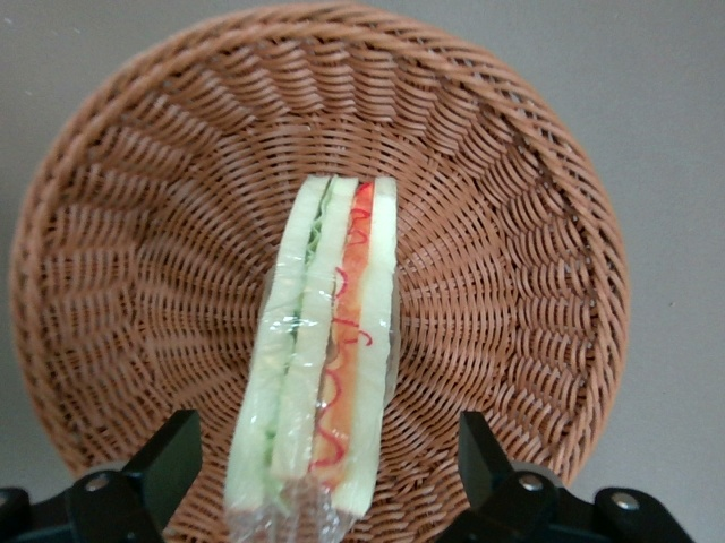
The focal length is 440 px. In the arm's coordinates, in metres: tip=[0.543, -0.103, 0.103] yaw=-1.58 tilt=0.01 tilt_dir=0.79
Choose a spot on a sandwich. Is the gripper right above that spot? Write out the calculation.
Sandwich: at (323, 363)
Going straight down, the gripper lands at: (333, 417)
Error right in the image ≈ -0.002 m
Error up in the image ≈ 0.021 m
Image right, in the arm's axes = (cos(yaw), sin(yaw)) = (cos(-1.58), sin(-1.58)) = (-0.009, -1.000)
Image up, in the arm's axes = (-sin(yaw), cos(yaw)) = (1.000, -0.009)
Move = error right · image right + error up · image up = -0.002 · (-0.009, -1.000) + 0.021 · (1.000, -0.009) = (0.021, 0.002) m
Target = tip + move = (0.543, -0.103) + (0.021, 0.002) = (0.564, -0.101) m
Length of the move = √(0.021² + 0.002²) = 0.021 m
Lined up (within 0.02 m)? 0.021 ≥ 0.02, so no
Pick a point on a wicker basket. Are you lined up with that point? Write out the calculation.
Wicker basket: at (545, 227)
Going straight down, the gripper lands at: (333, 417)
Error right in the image ≈ 0.101 m
Error up in the image ≈ 0.067 m
Image right, in the arm's axes = (cos(yaw), sin(yaw)) = (cos(-1.58), sin(-1.58)) = (-0.009, -1.000)
Image up, in the arm's axes = (-sin(yaw), cos(yaw)) = (1.000, -0.009)
Move = error right · image right + error up · image up = 0.101 · (-0.009, -1.000) + 0.067 · (1.000, -0.009) = (0.066, -0.102) m
Target = tip + move = (0.543, -0.103) + (0.066, -0.102) = (0.609, -0.205) m
Length of the move = √(0.066² + (-0.102)²) = 0.121 m
Lined up (within 0.02 m)? 0.121 ≥ 0.02, so no
